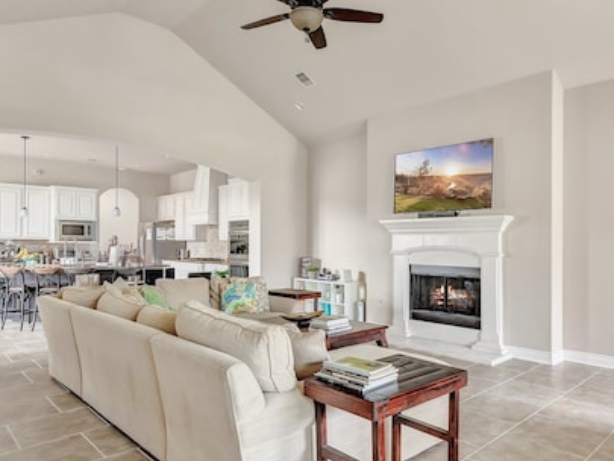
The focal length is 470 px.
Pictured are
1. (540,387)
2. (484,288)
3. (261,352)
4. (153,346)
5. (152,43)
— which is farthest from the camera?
(152,43)

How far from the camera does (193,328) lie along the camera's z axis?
259cm

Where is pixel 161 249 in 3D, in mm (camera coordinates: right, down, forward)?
(-3574, 456, 12049)

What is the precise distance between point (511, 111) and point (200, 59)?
14.4ft

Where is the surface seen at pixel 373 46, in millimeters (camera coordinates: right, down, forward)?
(767, -2101, 5291)

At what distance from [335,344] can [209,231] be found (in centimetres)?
673

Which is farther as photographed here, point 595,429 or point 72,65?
point 72,65

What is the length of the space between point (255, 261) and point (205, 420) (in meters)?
5.51

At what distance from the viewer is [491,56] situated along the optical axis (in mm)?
4851

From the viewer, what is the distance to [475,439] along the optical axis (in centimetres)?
312

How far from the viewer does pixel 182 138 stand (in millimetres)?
6882

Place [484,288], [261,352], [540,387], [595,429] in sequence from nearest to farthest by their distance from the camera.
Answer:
1. [261,352]
2. [595,429]
3. [540,387]
4. [484,288]

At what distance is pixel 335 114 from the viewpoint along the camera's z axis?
691cm

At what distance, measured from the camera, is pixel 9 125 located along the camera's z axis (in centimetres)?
562

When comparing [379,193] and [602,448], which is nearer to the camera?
[602,448]

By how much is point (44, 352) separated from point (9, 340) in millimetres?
1077

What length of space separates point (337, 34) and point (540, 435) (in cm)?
440

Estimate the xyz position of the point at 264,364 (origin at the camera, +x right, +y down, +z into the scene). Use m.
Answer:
(-0.19, 0.61, 2.21)

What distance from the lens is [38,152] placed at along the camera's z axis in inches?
394

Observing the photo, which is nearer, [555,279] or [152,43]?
[555,279]

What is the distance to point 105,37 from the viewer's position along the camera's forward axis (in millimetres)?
5990

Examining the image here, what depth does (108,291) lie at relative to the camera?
3931 millimetres

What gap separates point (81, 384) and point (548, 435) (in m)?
3.56
